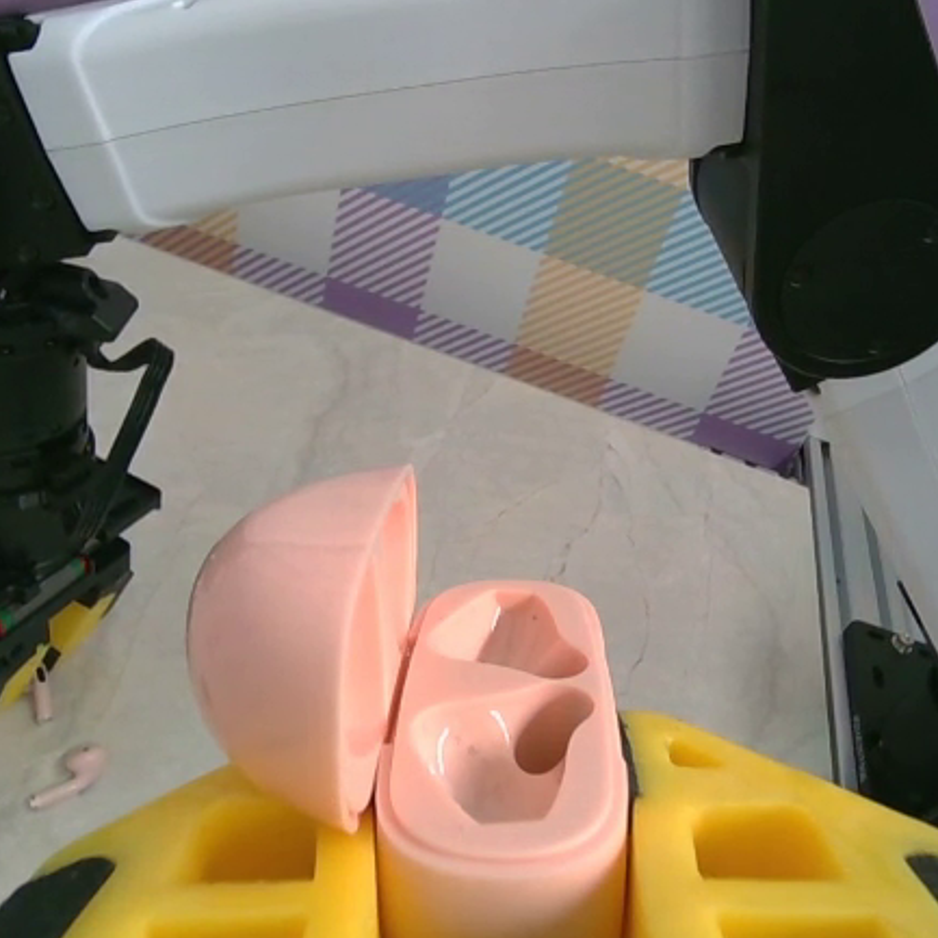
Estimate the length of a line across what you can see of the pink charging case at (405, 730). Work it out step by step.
True size ≈ 3.5 cm
Edges: (232, 760), (612, 695)
Apparent size = √((612 − 232)² + (760 − 695)²) = 386 px
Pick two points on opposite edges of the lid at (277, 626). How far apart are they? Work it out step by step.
True size ≈ 2.1 cm
Edges: (191, 608), (401, 653)
Apparent size = √((401 − 191)² + (653 − 608)²) = 215 px
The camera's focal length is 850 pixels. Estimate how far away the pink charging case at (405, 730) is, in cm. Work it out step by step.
Depth = focal length × true size / apparent size = 850 × 3.5 / 386 = 7.7 cm
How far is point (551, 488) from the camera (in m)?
0.586
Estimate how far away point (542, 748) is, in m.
0.081
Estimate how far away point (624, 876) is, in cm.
6.8
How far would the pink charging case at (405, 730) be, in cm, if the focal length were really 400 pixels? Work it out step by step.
Depth = focal length × true size / apparent size = 400 × 3.5 / 386 = 3.6 cm
